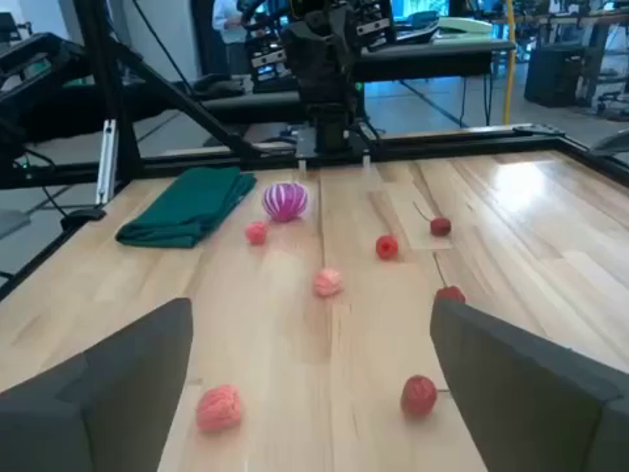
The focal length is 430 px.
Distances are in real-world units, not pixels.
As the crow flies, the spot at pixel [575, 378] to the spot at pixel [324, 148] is 69 centimetres.
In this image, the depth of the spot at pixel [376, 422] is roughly 27 centimetres.
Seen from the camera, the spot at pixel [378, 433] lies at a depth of 26 centimetres.
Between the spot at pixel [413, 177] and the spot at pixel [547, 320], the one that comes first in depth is the spot at pixel [547, 320].
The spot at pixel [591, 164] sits 64 centimetres from the camera.
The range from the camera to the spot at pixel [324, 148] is 73 centimetres.
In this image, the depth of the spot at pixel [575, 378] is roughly 7 centimetres.
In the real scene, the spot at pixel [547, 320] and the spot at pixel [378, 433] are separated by 18 centimetres, point to point.
